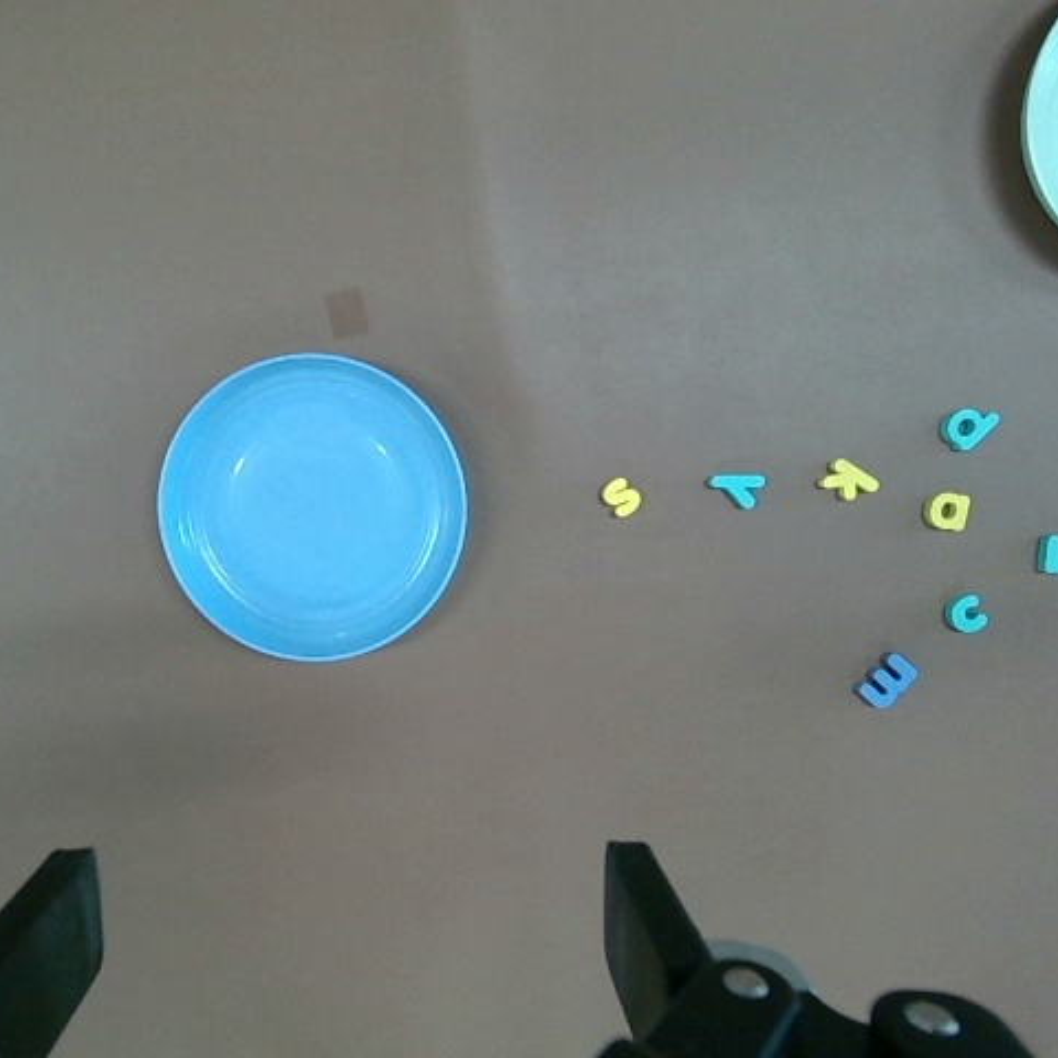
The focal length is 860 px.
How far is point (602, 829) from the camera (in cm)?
59.5
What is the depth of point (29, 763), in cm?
59.6
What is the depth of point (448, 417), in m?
0.566
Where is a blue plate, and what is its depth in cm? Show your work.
Location: (311, 490)
Edge pixels: (203, 398), (421, 616)
Apparent size = sqrt((421 - 203)**2 + (616 - 398)**2) = 308 px
Real size ~ 19.8 cm
Distance from the camera = focal length * real size / apparent size = 860 * 19.8 / 308 = 55.3 cm
